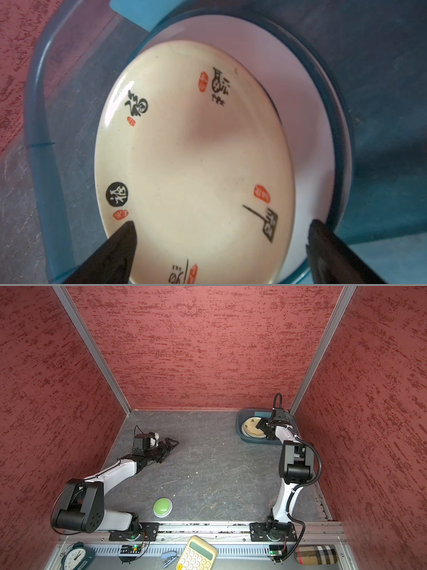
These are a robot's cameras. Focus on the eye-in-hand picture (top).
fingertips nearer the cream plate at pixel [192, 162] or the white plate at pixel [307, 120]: the cream plate
